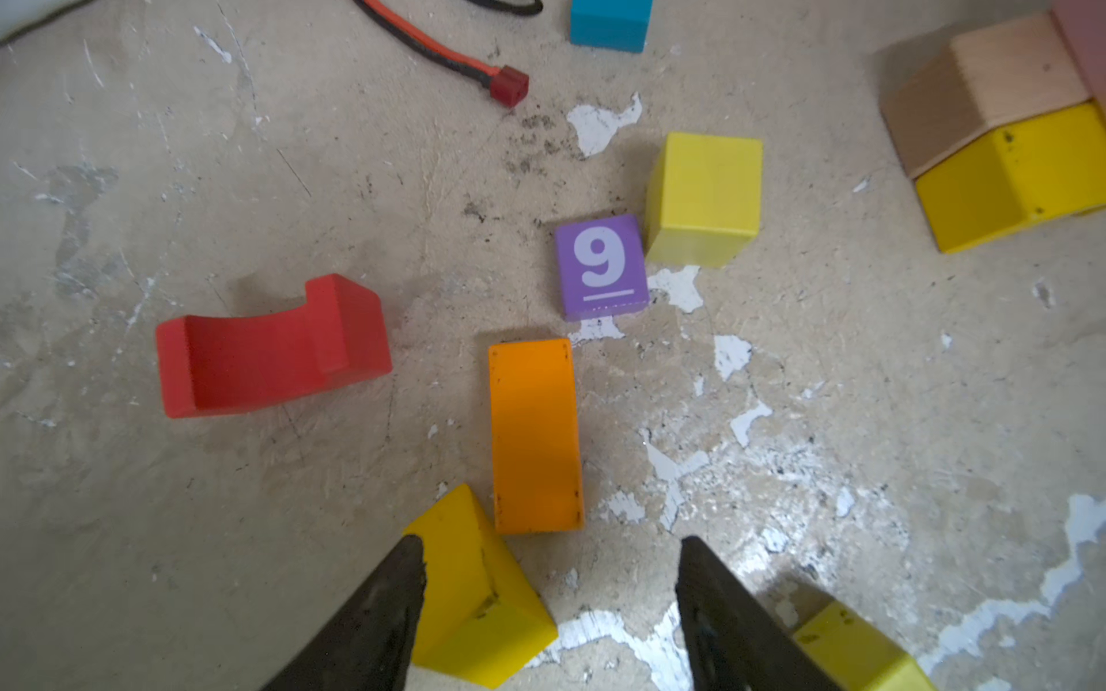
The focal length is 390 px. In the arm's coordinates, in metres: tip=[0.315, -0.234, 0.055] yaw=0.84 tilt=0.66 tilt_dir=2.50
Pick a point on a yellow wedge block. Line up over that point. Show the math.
Yellow wedge block: pixel (473, 586)
Spot straight below the gripper: (554, 531)
Error right in the picture ≈ -0.023 m
Error up in the picture ≈ -0.011 m
Picture right, in the arm's axes = (cos(yaw), sin(yaw)) = (cos(0.84), sin(0.84)) = (0.667, 0.745)
Picture up, in the arm's axes = (-sin(yaw), cos(yaw)) = (-0.745, 0.667)
Move = error right * picture right + error up * picture up = -0.023 * (0.667, 0.745) + (-0.011) * (-0.745, 0.667) = (-0.007, -0.024) m
Goal = tip + move = (0.315, -0.234) + (-0.007, -0.024) = (0.308, -0.258) m
Distance to move = sqrt((-0.007)^2 + (-0.024)^2) = 0.025 m
Lined up before moving (within 0.02 m)? 0.025 >= 0.02, so no
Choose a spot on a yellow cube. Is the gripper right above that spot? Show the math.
Yellow cube: pixel (706, 197)
Spot straight below the gripper: (554, 531)
Error right in the picture ≈ 0.048 m
Error up in the picture ≈ 0.094 m
Picture right, in the arm's axes = (cos(yaw), sin(yaw)) = (cos(0.84), sin(0.84)) = (0.667, 0.745)
Picture up, in the arm's axes = (-sin(yaw), cos(yaw)) = (-0.745, 0.667)
Move = error right * picture right + error up * picture up = 0.048 * (0.667, 0.745) + 0.094 * (-0.745, 0.667) = (-0.038, 0.098) m
Goal = tip + move = (0.315, -0.234) + (-0.038, 0.098) = (0.277, -0.136) m
Distance to move = sqrt((-0.038)^2 + 0.098^2) = 0.105 m
Lined up (within 0.02 m)? 0.105 >= 0.02, so no
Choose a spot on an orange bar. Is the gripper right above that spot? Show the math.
Orange bar: pixel (534, 435)
Spot straight below the gripper: (554, 531)
Error right in the picture ≈ -0.006 m
Error up in the picture ≈ 0.028 m
Picture right, in the arm's axes = (cos(yaw), sin(yaw)) = (cos(0.84), sin(0.84)) = (0.667, 0.745)
Picture up, in the arm's axes = (-sin(yaw), cos(yaw)) = (-0.745, 0.667)
Move = error right * picture right + error up * picture up = -0.006 * (0.667, 0.745) + 0.028 * (-0.745, 0.667) = (-0.025, 0.014) m
Goal = tip + move = (0.315, -0.234) + (-0.025, 0.014) = (0.290, -0.220) m
Distance to move = sqrt((-0.025)^2 + 0.014^2) = 0.029 m
Lined up (within 0.02 m)? 0.029 >= 0.02, so no
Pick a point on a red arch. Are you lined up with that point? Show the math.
Red arch: pixel (269, 347)
Spot straight below the gripper: (554, 531)
Error right in the picture ≈ -0.100 m
Error up in the picture ≈ 0.056 m
Picture right, in the arm's axes = (cos(yaw), sin(yaw)) = (cos(0.84), sin(0.84)) = (0.667, 0.745)
Picture up, in the arm's axes = (-sin(yaw), cos(yaw)) = (-0.745, 0.667)
Move = error right * picture right + error up * picture up = -0.100 * (0.667, 0.745) + 0.056 * (-0.745, 0.667) = (-0.108, -0.037) m
Goal = tip + move = (0.315, -0.234) + (-0.108, -0.037) = (0.207, -0.271) m
Distance to move = sqrt((-0.108)^2 + (-0.037)^2) = 0.114 m
Lined up (within 0.02 m)? 0.114 >= 0.02, so no
